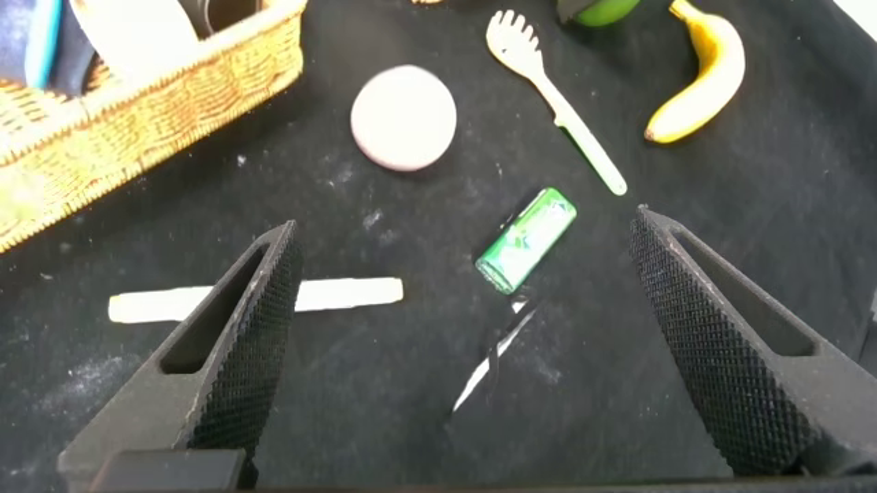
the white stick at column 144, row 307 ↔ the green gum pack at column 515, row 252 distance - 21.6 cm
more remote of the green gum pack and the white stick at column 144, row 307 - The green gum pack
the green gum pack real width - 2.9 cm
